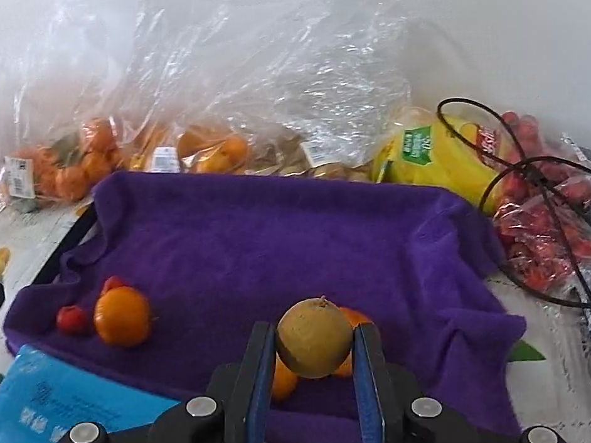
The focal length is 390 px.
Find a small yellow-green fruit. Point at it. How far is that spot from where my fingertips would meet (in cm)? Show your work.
Where the fingertips would meet: pixel (315, 341), depth ≈ 12.9 cm
Small yellow-green fruit: pixel (314, 331), depth ≈ 11.5 cm
Forward = object depth − fingertip depth = 11.5 − 12.9 = -1.4 cm
Right of the fingertips ≈ 0.0 cm
Down from the fingertips ≈ -0.7 cm
Total distance = √(forward² + right² + down²) = √((-1.4)² + 0.0² + (-0.7)²) = 1.6 cm
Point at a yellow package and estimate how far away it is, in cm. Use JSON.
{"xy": [423, 153], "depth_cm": 32.9}
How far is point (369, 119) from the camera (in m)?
0.332
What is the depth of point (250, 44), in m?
0.312
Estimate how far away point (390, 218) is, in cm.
32.4
